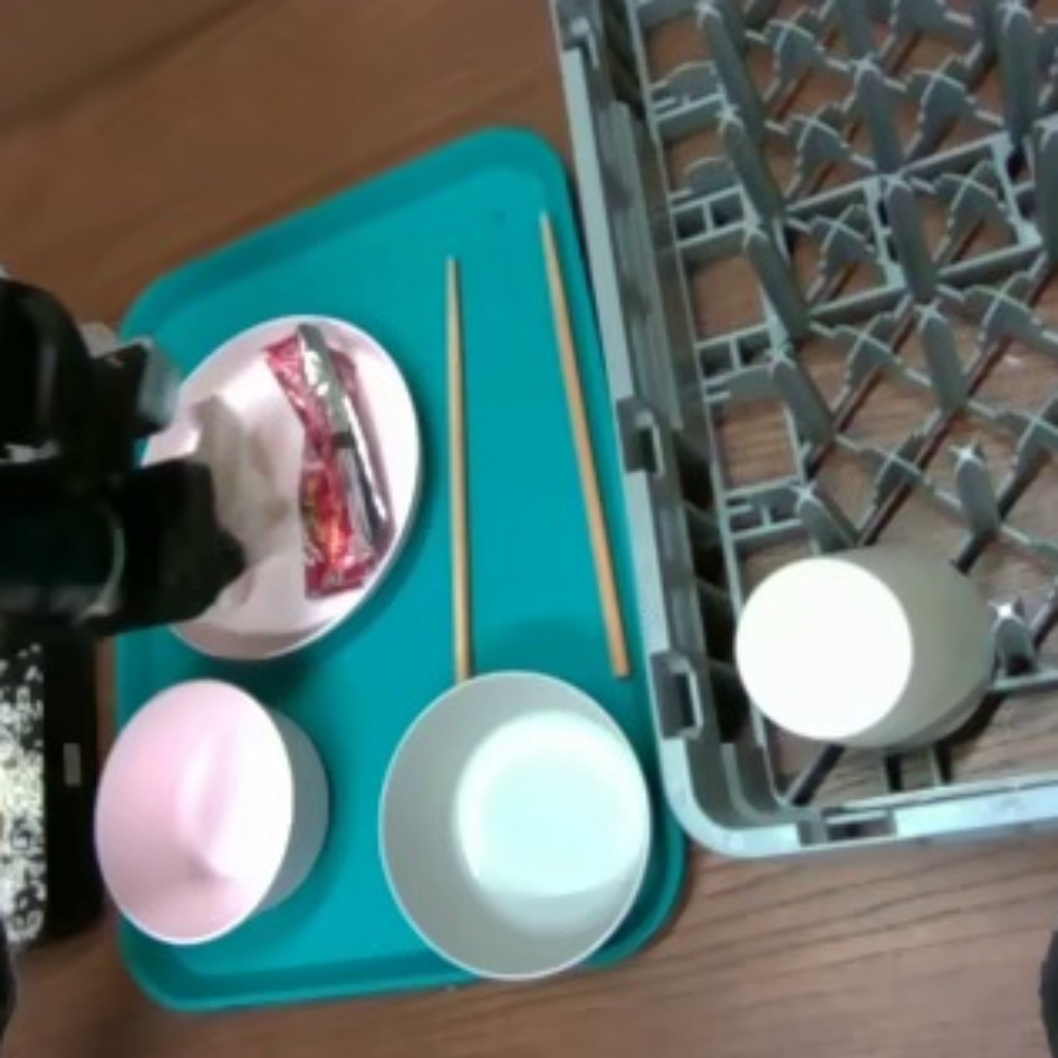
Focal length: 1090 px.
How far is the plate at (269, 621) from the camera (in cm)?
60.3
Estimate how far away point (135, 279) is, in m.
0.690
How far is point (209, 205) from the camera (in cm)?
67.6
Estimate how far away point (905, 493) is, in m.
0.440
